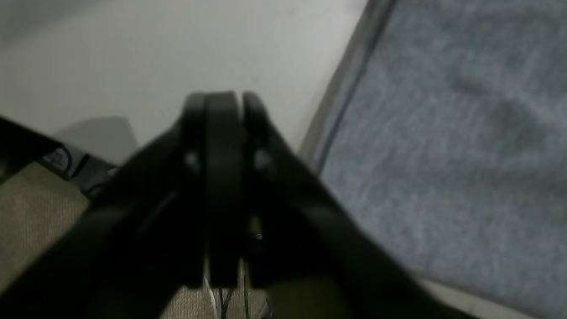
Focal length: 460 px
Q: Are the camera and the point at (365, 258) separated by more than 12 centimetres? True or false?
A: False
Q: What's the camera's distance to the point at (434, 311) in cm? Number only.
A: 6.4
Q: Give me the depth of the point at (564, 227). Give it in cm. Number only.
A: 22.3
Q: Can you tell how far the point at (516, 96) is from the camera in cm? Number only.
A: 20.8
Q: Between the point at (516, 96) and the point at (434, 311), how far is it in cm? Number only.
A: 17.1
